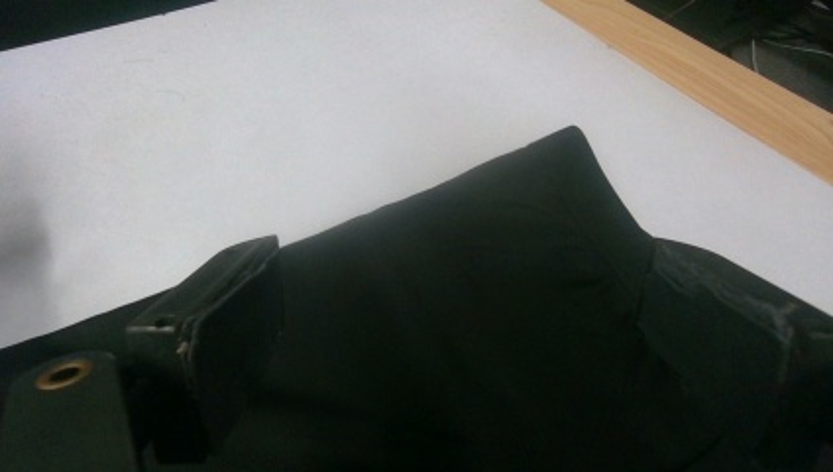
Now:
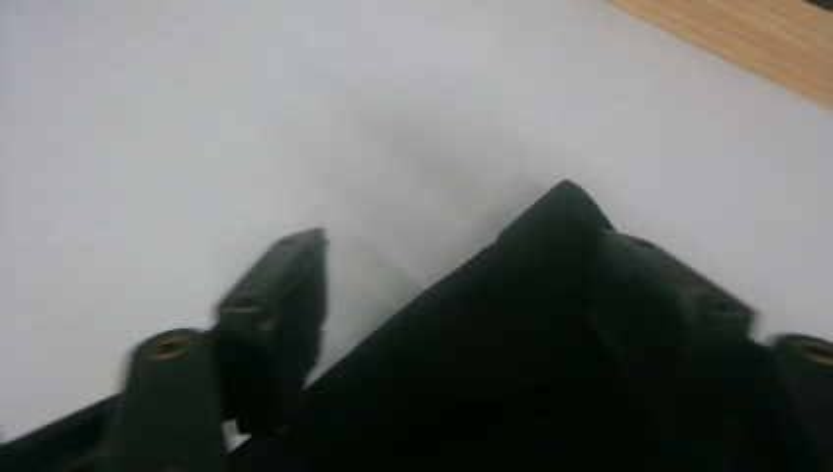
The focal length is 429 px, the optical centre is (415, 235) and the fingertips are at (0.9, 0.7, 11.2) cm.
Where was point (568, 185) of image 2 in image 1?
[576, 133]
